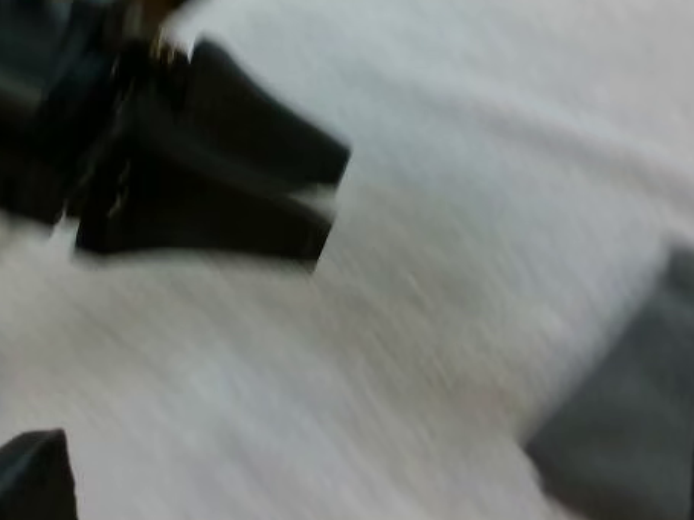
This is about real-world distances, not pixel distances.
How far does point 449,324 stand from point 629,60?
0.198 m

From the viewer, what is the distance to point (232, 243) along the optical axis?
1.018ft

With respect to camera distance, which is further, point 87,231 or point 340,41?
point 340,41

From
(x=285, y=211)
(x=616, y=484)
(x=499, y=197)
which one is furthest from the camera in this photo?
(x=499, y=197)

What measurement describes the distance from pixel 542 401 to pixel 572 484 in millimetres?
44

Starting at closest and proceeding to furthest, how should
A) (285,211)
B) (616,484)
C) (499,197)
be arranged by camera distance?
1. (285,211)
2. (616,484)
3. (499,197)

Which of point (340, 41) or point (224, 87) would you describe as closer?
point (224, 87)

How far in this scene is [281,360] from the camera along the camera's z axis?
52.4cm

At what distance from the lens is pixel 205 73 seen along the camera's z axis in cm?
34.2

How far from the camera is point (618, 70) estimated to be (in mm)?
558

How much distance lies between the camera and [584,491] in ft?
1.402

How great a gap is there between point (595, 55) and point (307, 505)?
31.7cm

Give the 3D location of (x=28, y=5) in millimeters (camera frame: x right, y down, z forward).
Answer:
(-101, -81, 298)

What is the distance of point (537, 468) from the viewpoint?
44.0cm

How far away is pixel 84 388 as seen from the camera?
564 mm

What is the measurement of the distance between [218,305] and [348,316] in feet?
0.286

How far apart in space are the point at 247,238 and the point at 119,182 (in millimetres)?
46

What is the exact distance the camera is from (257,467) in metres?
0.492

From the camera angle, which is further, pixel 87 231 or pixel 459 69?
pixel 459 69

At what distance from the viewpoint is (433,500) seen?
449mm

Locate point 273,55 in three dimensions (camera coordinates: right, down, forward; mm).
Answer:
(-53, -147, 671)

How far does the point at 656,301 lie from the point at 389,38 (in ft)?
0.896

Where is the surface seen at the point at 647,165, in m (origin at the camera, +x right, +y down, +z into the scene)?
(0.164, -0.051, 0.514)
